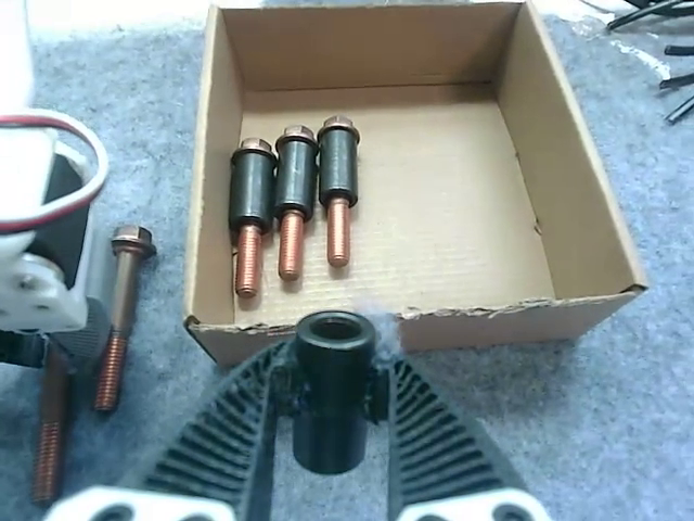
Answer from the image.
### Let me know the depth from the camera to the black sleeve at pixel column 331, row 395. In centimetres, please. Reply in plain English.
The camera sees the black sleeve at pixel column 331, row 395 at a depth of 11.1 cm.

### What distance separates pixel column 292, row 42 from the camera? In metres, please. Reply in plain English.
From the viewpoint of this photo, pixel column 292, row 42 is 0.240 m away.

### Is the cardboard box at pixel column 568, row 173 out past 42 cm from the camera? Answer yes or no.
No.

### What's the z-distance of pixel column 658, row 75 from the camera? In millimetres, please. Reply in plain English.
Relative to the camera, pixel column 658, row 75 sits at a depth of 290 mm.

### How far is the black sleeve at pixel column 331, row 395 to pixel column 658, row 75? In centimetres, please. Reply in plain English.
The distance from the black sleeve at pixel column 331, row 395 to pixel column 658, row 75 is 29.3 cm.

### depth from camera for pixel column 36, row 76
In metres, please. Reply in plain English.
The camera is separated from pixel column 36, row 76 by 0.264 m.

